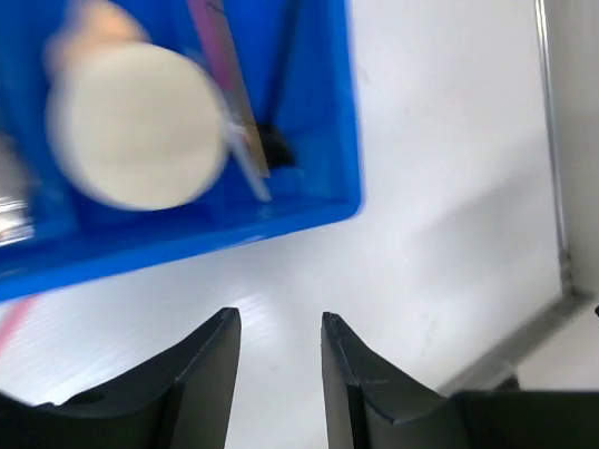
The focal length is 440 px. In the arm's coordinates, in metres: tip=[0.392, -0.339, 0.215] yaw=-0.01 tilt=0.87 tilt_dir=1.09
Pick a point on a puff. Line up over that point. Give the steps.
Puff: at (138, 125)
Where the gripper would land: (163, 262)
Error right in the picture ≈ -0.024 m
Error up in the picture ≈ 0.082 m
Picture right, in the arm's axes = (cos(yaw), sin(yaw)) = (cos(-0.01), sin(-0.01)) = (1.000, -0.010)
Picture up, in the arm's axes = (-sin(yaw), cos(yaw)) = (0.010, 1.000)
Move = error right × picture right + error up × picture up = -0.024 × (1.000, -0.010) + 0.082 × (0.010, 1.000) = (-0.023, 0.082) m
Goal = tip + move = (0.392, -0.339) + (-0.023, 0.082) = (0.369, -0.257) m
Length of the move = √((-0.023)² + 0.082²) = 0.085 m
Lined up before moving (within 0.02 m)? 0.085 ≥ 0.02, so no
